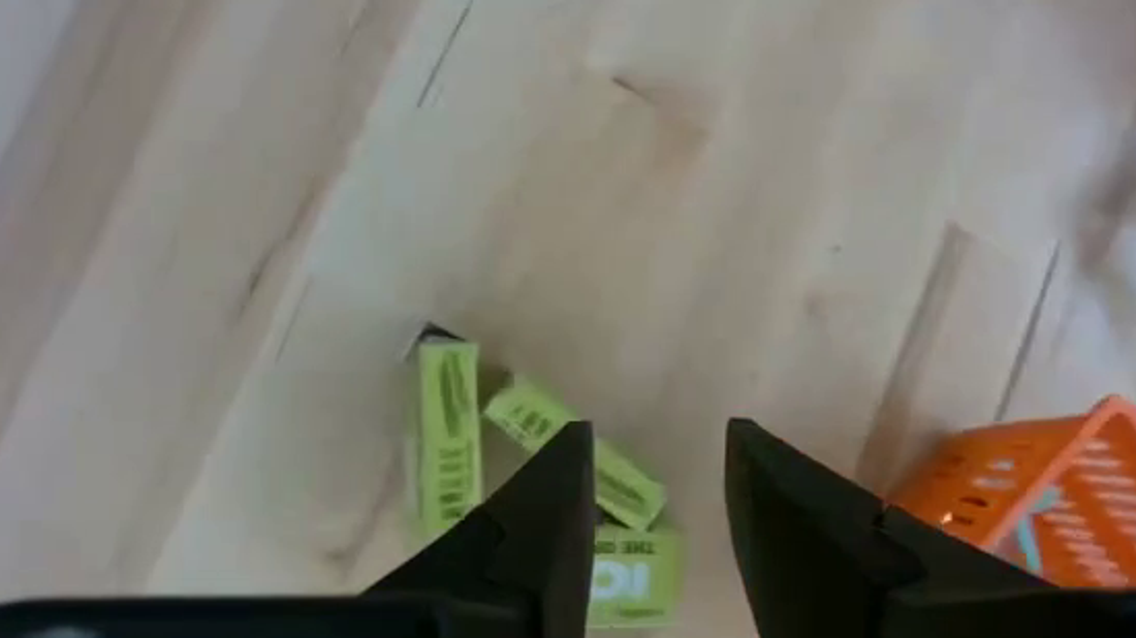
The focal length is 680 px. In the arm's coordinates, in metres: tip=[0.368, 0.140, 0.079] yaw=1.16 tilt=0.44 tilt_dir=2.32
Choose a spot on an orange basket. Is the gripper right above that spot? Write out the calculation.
Orange basket: at (1130, 531)
Where the gripper would land: (594, 420)
Error right in the image ≈ 0.157 m
Error up in the image ≈ -0.033 m
Image right, in the arm's axes = (cos(yaw), sin(yaw)) = (cos(1.16), sin(1.16)) = (0.399, 0.917)
Image up, in the arm's axes = (-sin(yaw), cos(yaw)) = (-0.917, 0.399)
Move = error right · image right + error up · image up = 0.157 · (0.399, 0.917) + (-0.033) · (-0.917, 0.399) = (0.093, 0.131) m
Target = tip + move = (0.368, 0.140) + (0.093, 0.131) = (0.461, 0.271) m
Length of the move = √(0.093² + 0.131²) = 0.161 m
Lined up (within 0.02 m)? 0.161 ≥ 0.02, so no
